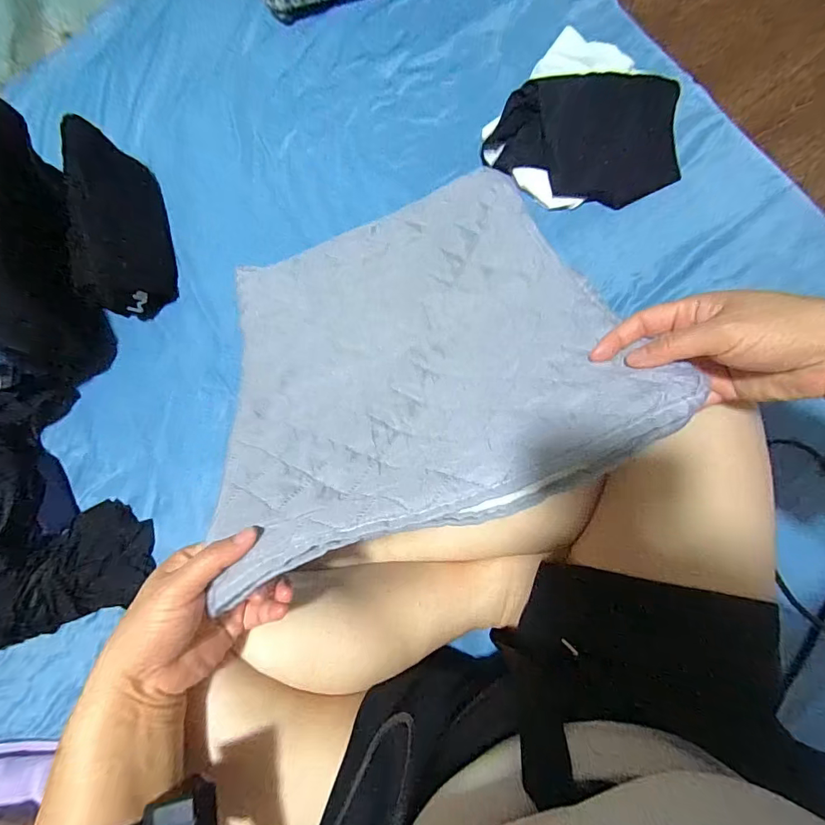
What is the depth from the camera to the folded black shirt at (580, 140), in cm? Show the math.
Opposite edges: (481, 143), (675, 143)
Actual size across the view ≈ 22.1 cm
Size in pixels = 675 - 481 = 194 px
Focal length ≈ 430 px
Distance = focal length * actual size / size in pixels = 430 * 22.1 / 194 = 49.0 cm
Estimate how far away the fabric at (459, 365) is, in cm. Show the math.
Opposite edges: (207, 601), (708, 386)
Actual size across the view ≈ 52.4 cm
Size in pixels = sqrt((708 - 207)^2 + (601 - 386)^2) = 545 px
Distance = focal length * actual size / size in pixels = 430 * 52.4 / 545 = 41.3 cm
